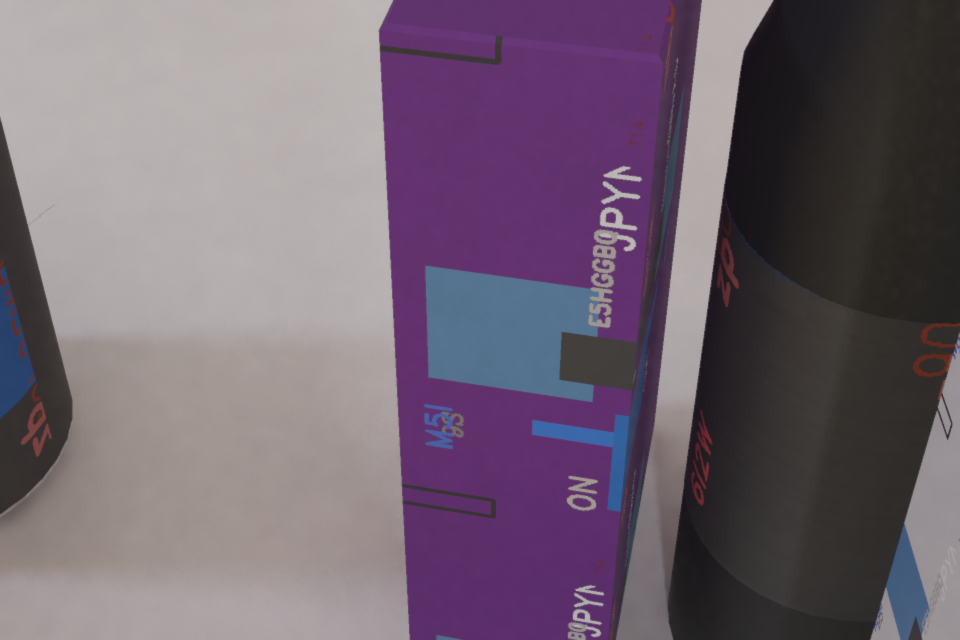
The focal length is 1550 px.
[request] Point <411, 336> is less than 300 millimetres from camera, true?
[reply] yes
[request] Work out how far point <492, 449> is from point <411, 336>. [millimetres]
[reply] 27
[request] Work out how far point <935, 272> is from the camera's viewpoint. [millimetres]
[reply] 229
